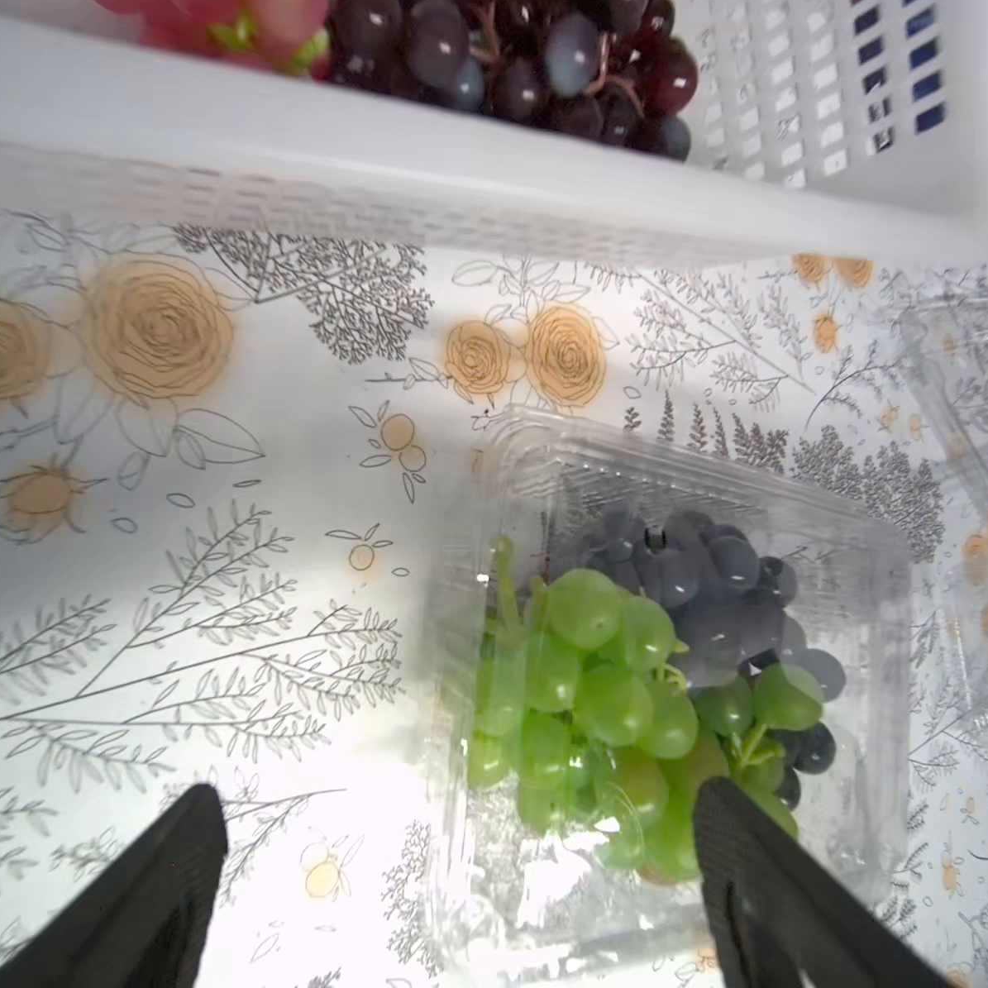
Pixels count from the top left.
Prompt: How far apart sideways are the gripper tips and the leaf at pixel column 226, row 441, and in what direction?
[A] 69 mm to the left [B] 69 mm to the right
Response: A

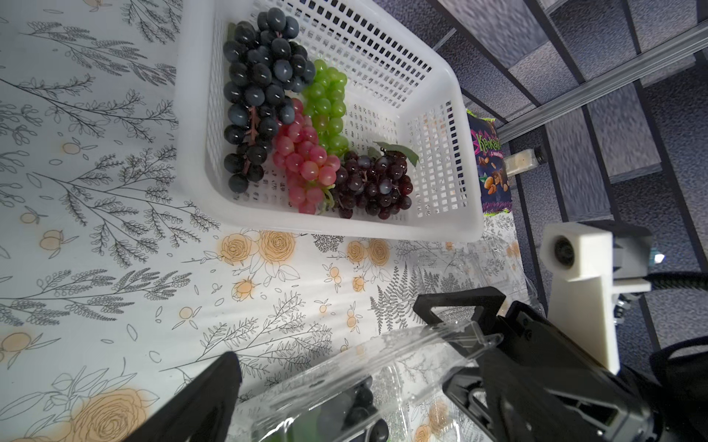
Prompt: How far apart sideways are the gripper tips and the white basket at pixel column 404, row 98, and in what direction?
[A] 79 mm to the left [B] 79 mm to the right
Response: B

